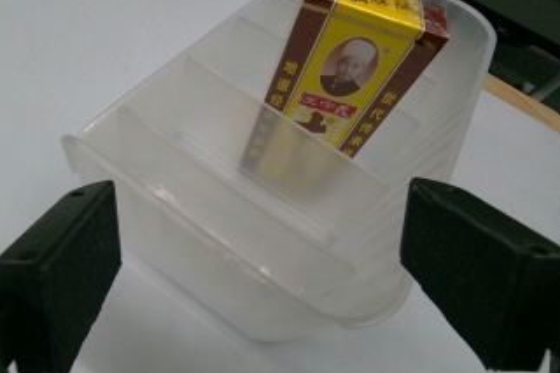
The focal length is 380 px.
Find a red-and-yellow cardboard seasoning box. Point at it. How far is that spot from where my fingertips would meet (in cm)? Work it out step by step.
Where the fingertips would meet: pixel (258, 195), depth: about 11.2 cm
Red-and-yellow cardboard seasoning box: pixel (370, 34), depth: about 15.3 cm
Ahead = object depth - fingertip depth = 15.3 - 11.2 = 4.1 cm
Right of the fingertips: about 4.8 cm
Down from the fingertips: about -6.2 cm
Distance = sqrt(ahead^2 + right^2 + down^2) = sqrt(4.1^2 + 4.8^2 + (-6.2)^2) = 8.8 cm
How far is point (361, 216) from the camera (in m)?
0.207
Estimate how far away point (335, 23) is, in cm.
15.2
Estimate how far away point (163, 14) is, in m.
0.316
